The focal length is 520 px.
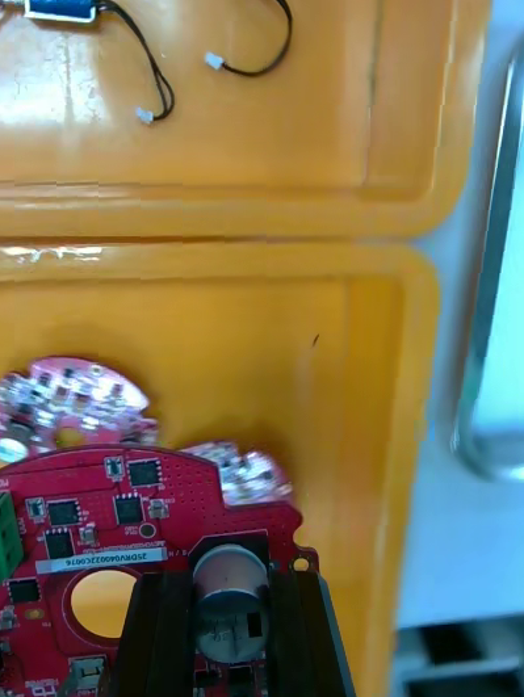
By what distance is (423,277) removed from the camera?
0.234 metres

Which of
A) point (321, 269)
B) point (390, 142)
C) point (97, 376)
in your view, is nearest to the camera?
point (321, 269)

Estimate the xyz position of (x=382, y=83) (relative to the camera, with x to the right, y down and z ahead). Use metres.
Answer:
(0.061, -0.134, 0.261)

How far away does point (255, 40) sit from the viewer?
25.0 centimetres

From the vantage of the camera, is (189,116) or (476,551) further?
(476,551)

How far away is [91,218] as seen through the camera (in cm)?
20.2

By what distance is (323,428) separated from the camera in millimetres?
324

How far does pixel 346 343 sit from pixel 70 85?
0.656ft

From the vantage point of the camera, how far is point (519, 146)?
0.275 m

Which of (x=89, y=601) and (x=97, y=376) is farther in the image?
(x=89, y=601)

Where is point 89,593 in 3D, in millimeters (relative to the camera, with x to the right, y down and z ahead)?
(-113, 162, 333)

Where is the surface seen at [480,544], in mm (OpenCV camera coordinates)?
(154, 139, 374)

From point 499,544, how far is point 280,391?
20.7 centimetres

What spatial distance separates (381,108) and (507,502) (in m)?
0.273

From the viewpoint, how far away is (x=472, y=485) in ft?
1.167

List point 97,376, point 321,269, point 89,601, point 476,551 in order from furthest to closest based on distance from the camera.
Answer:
1. point 476,551
2. point 89,601
3. point 97,376
4. point 321,269

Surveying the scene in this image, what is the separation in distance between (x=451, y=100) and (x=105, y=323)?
0.197 meters

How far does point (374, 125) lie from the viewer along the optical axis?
269mm

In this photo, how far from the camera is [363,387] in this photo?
0.287 metres

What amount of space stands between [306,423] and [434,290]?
0.122m

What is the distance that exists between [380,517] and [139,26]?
272mm

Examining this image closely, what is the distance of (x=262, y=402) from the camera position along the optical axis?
311mm

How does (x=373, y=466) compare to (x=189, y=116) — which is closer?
(x=189, y=116)
